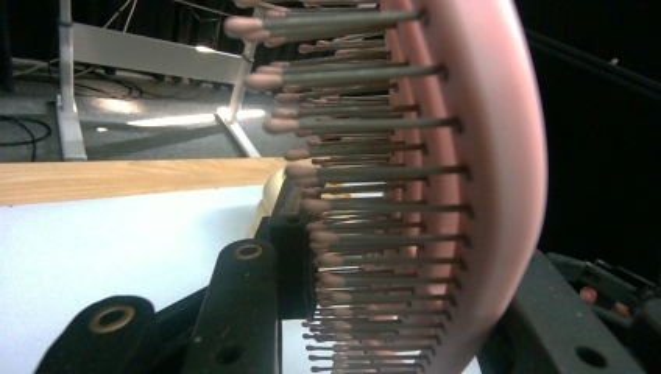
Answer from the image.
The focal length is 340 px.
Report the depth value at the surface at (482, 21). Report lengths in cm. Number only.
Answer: 4.5
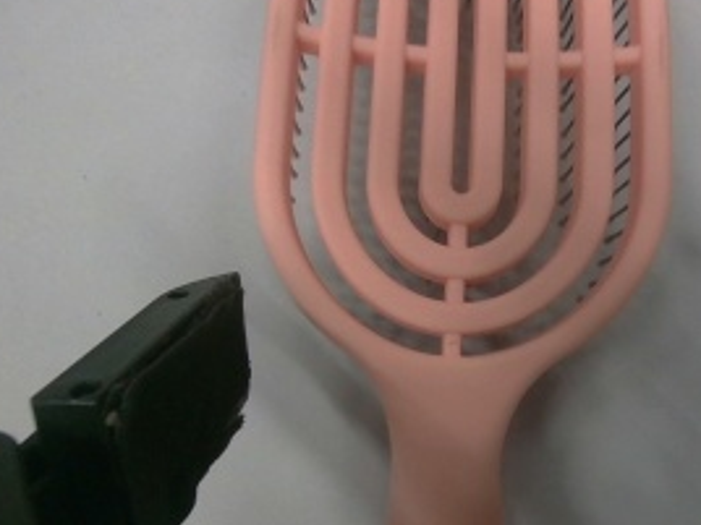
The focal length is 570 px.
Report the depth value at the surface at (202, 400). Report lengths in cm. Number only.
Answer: 7.9
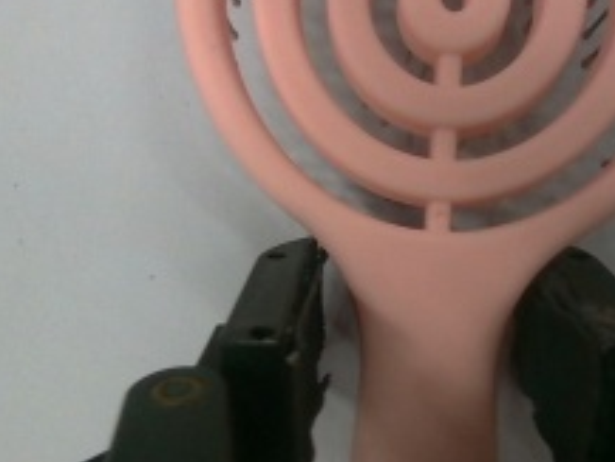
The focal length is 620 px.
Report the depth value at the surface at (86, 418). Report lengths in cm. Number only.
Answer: 11.7
